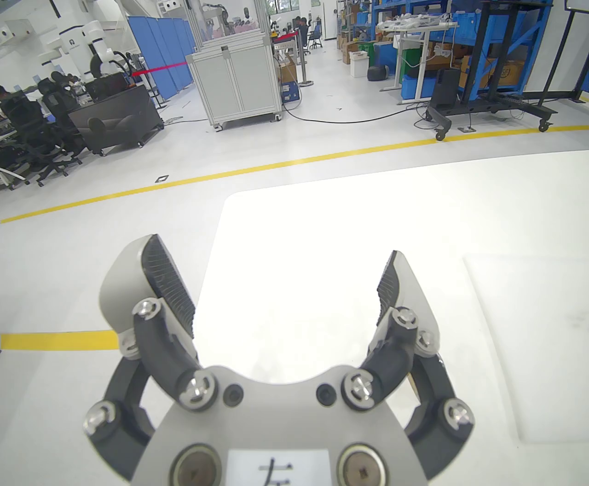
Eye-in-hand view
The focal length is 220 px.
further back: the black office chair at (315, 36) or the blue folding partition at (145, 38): the black office chair
